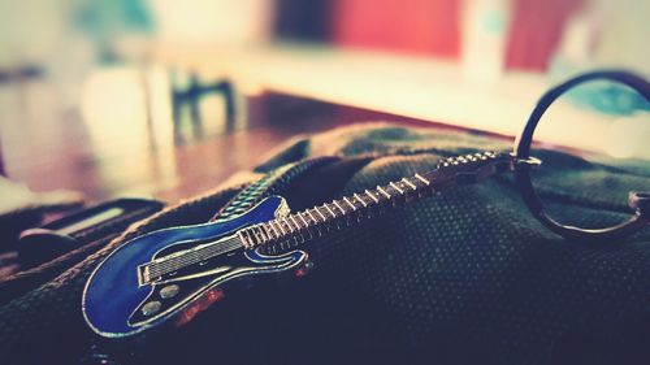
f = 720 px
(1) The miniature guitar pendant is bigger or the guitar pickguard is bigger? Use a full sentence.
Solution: In reality, between the miniature guitar pendant and the guitar pickguard, the bigger object is the miniature guitar pendant.
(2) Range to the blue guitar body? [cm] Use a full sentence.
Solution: The blue guitar body has a depth from the camera of 8.4 cm.
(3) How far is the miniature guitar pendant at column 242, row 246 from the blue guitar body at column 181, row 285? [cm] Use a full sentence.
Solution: As the crow flies, the miniature guitar pendant at column 242, row 246 to the blue guitar body at column 181, row 285 is 0.9 cm.
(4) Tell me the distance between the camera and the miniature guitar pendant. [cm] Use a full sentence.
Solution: The miniature guitar pendant has a depth from the camera of 8.8 cm.
